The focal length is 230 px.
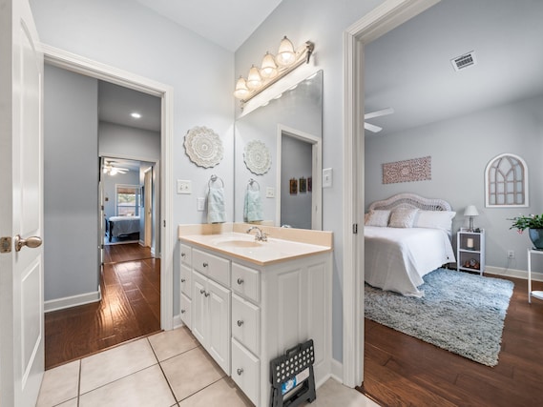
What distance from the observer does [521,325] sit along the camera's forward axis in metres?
1.96

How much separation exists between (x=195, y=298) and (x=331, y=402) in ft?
3.62

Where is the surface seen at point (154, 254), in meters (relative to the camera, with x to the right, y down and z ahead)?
(-2.50, 1.10, 5.00)

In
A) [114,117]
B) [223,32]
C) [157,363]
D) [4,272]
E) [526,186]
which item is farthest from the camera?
[114,117]

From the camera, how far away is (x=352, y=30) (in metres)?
1.32

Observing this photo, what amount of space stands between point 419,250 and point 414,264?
13.0 inches

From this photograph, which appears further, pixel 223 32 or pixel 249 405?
pixel 223 32

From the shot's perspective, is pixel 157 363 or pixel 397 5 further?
pixel 157 363

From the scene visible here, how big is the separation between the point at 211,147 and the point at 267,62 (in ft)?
3.04

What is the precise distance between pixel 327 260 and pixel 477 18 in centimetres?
246

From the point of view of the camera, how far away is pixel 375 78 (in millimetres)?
2882

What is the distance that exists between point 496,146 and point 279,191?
13.1ft

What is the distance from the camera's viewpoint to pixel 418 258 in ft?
9.29

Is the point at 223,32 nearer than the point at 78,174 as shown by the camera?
Yes

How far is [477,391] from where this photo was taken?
4.20ft

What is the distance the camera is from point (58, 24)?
1.63m

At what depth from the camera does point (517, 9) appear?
1766 mm

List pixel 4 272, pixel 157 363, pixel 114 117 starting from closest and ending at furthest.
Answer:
pixel 4 272 → pixel 157 363 → pixel 114 117

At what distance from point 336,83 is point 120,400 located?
2231 mm

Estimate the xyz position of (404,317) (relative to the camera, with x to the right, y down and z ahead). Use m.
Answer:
(1.27, 1.09, 2.12)

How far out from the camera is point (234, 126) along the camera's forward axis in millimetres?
2488

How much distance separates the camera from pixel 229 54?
247 cm

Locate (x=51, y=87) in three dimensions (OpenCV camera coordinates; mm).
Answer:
(-2285, -1211, 2471)
